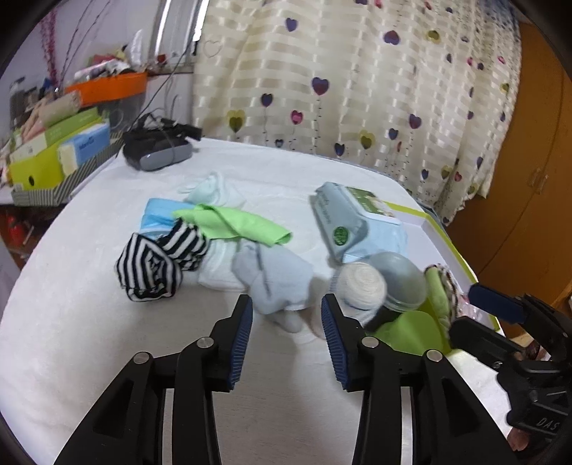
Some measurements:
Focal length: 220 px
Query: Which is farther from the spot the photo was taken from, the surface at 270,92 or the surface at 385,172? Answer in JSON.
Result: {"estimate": "surface at 385,172"}
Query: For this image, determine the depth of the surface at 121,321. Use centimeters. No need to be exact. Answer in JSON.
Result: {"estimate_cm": 15}
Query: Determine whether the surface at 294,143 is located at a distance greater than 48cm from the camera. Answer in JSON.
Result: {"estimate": true}
